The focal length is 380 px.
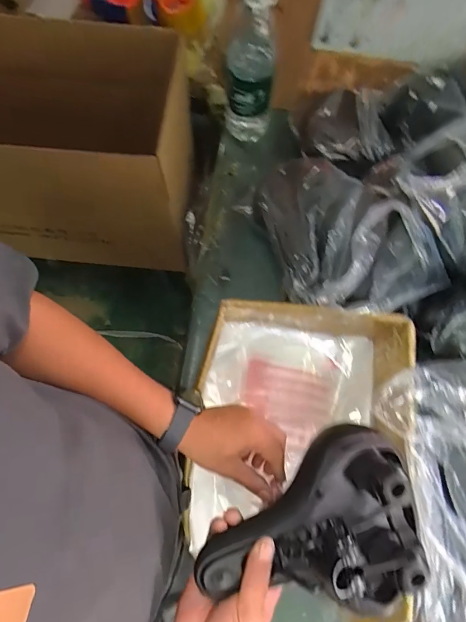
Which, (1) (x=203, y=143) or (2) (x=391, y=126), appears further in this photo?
(1) (x=203, y=143)

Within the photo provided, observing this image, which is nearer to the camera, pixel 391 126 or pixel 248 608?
pixel 248 608

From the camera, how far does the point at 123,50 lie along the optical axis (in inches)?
27.99

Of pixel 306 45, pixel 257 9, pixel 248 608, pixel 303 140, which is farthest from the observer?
pixel 303 140

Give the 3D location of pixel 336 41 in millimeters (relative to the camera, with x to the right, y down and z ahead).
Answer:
(187, -490, 688)

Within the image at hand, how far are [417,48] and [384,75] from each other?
0.072m

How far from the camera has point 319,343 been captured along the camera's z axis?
0.705m

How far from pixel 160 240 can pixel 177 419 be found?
0.623 metres

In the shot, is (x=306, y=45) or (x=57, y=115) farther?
(x=57, y=115)

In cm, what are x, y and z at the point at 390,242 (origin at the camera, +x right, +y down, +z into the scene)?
(26.1, -11.4, 64.1)

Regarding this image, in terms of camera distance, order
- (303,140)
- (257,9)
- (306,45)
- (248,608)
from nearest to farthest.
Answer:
(248,608) → (257,9) → (306,45) → (303,140)

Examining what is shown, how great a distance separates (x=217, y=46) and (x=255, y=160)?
24.6 centimetres

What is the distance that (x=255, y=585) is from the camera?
36.7 centimetres

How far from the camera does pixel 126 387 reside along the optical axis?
1.411ft

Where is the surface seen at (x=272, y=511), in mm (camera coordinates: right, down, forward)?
(41, 213, 409)

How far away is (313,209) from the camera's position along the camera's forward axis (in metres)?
0.654

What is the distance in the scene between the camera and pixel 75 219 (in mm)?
915

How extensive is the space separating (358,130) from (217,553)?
79.6cm

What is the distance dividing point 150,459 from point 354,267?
1.307 ft

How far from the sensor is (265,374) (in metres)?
0.728

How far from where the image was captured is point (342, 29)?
664 millimetres

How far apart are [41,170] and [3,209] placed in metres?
0.247

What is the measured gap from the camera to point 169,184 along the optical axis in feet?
2.450
